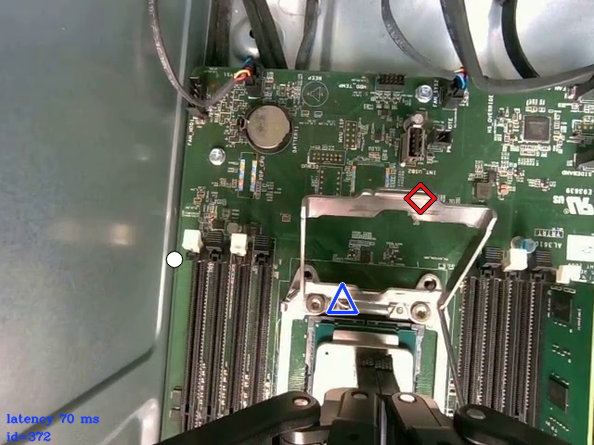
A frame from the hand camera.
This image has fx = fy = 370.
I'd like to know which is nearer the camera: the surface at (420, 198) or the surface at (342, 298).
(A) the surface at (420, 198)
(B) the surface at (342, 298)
(A) the surface at (420, 198)
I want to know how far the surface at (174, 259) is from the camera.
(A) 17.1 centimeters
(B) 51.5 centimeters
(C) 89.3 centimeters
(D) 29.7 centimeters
(A) 17.1 centimeters
